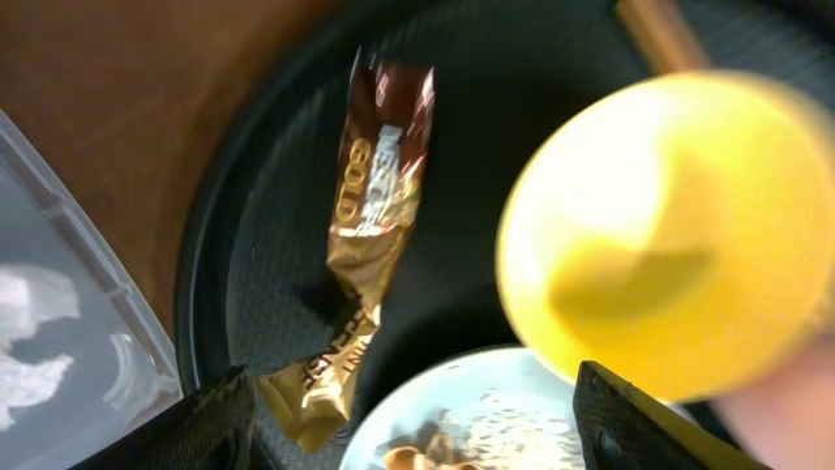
Looking down the gripper's axis, how far ahead of the tips is the wrapper, in cm? 5.5 cm
Work out how far left or right the black tray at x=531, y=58 is from the claw. Use cm. right 4.8 cm
From what the wrist cam shows, up or down to be dead-on the wrapper? down
Depth reading at the black tray, in cm? 17.9 cm
